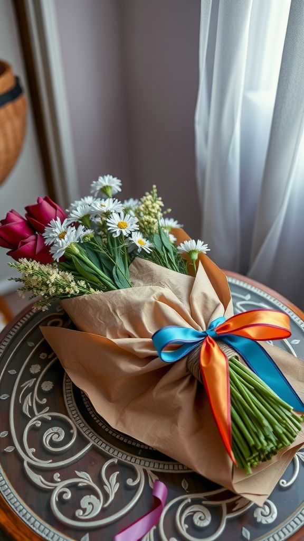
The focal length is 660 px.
I'm curious how wide the ribbon bow is. (in centimeters) Roughly is fine. Answer: approximately 18 cm
I'm curious how wide the cut stem bundle is. (in centimeters) Roughly is fine. Answer: approximately 8 cm
I'm curious how wide the twine around stems is. (in centimeters) Roughly is fine. Answer: approximately 6 cm
The length of the ribbon tail @ (218,388) is what? (in centimeters) Roughly is fine. Answer: approximately 16 cm
